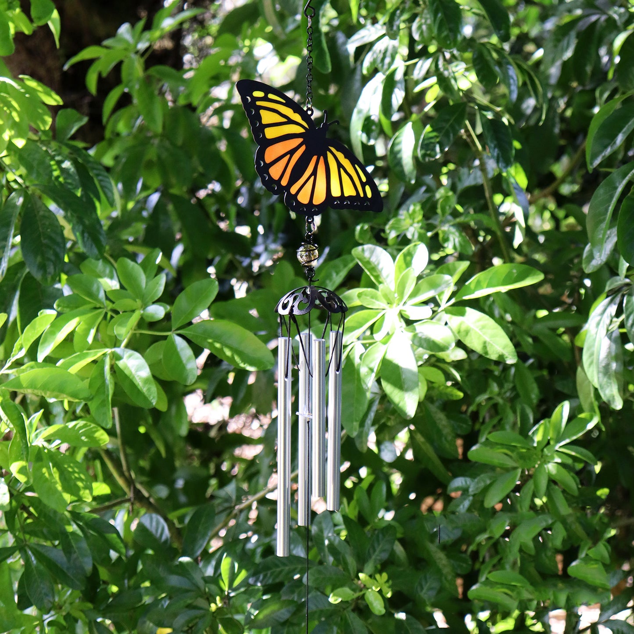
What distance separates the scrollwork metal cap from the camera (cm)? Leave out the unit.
111.2
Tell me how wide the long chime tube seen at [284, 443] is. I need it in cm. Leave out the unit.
1.0
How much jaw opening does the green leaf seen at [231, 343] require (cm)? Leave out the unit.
4.5
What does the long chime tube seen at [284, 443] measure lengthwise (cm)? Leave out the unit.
24.0
